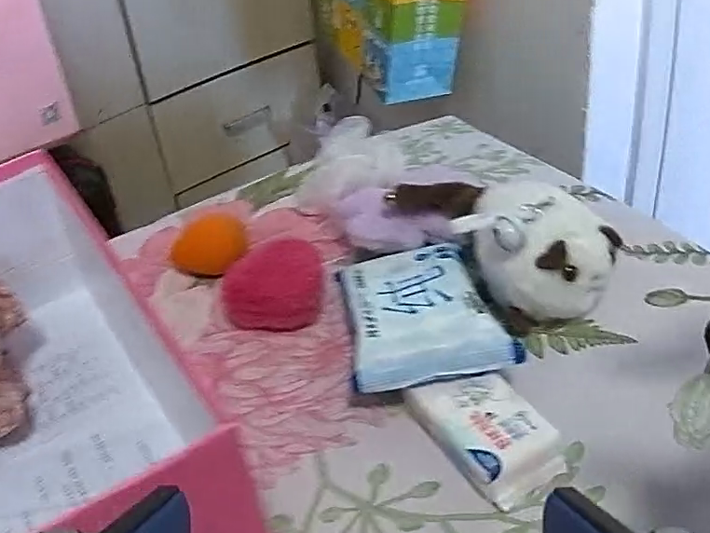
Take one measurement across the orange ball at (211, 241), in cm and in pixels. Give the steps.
Physical size ≈ 5.3 cm
Endpoints: (181, 272), (238, 215)
Size in the image = √((238 - 181)² + (272 - 215)²) = 81 px
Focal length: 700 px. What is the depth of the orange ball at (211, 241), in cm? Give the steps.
Distance = focal length · physical size / size in the image = 700 · 5.3 / 81 = 45.8 cm
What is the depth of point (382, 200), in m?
0.430
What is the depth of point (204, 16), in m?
1.068
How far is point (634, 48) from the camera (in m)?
0.723
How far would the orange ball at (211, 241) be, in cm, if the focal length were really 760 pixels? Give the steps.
Distance = focal length · physical size / size in the image = 760 · 5.3 / 81 = 49.7 cm
